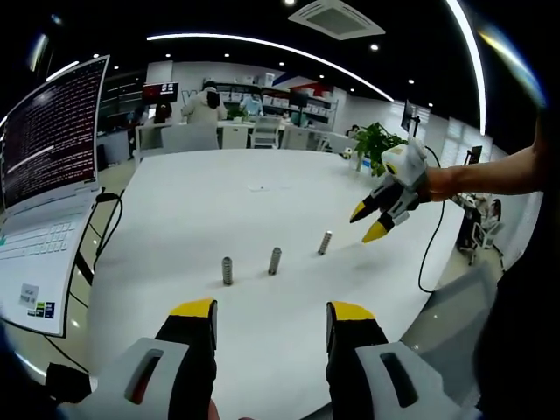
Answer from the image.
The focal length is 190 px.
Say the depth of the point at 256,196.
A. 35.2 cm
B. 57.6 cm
B. 57.6 cm
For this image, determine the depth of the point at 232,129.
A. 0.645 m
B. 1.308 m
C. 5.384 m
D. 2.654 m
D. 2.654 m
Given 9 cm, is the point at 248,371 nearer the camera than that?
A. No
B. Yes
A. No
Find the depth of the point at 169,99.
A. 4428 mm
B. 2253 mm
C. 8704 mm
B. 2253 mm
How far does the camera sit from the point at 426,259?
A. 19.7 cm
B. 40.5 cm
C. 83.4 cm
B. 40.5 cm
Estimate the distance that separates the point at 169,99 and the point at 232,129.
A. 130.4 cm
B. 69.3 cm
A. 130.4 cm
